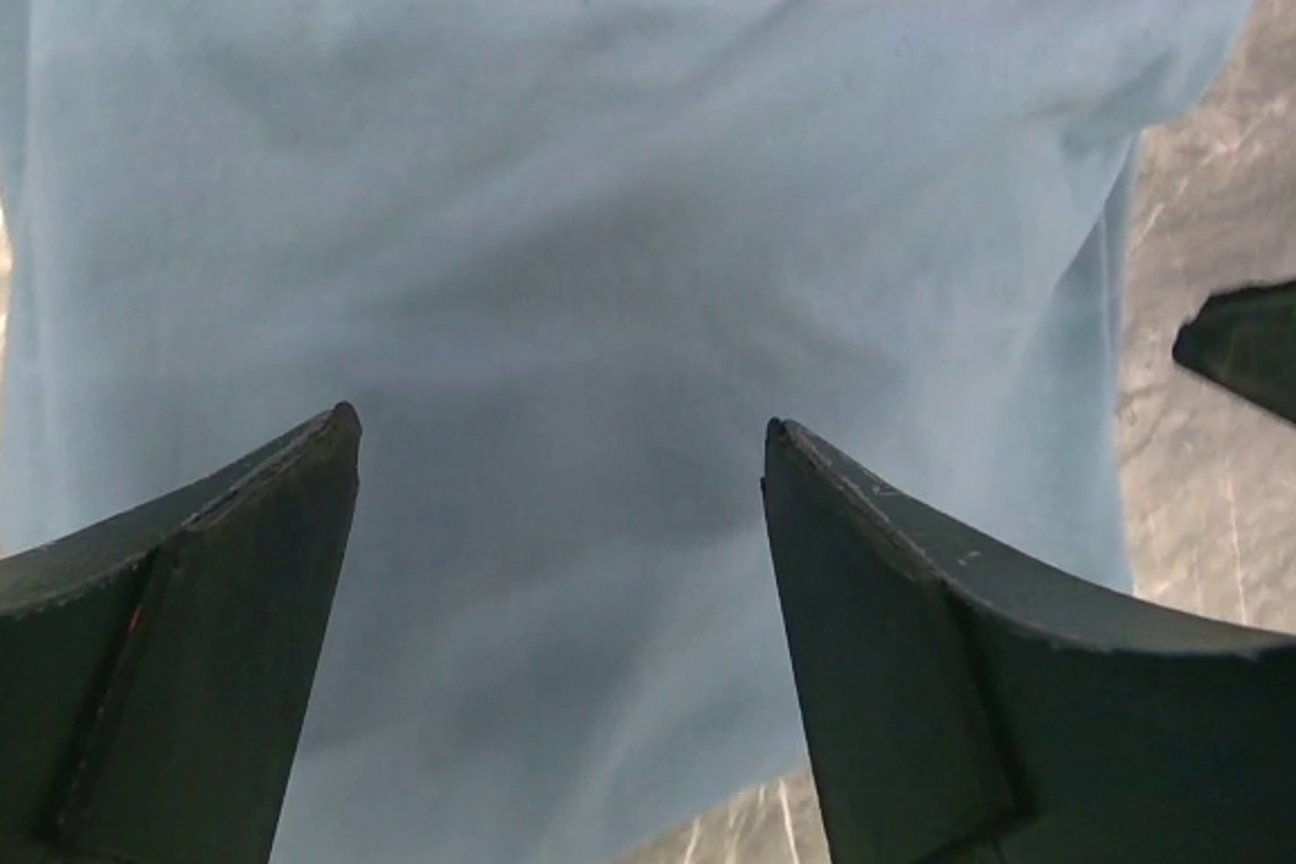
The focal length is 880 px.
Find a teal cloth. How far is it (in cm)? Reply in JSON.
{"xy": [433, 127], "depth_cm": 18.1}
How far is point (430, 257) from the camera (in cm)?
18.3
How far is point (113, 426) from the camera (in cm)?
16.6
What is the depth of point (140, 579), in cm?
8.1
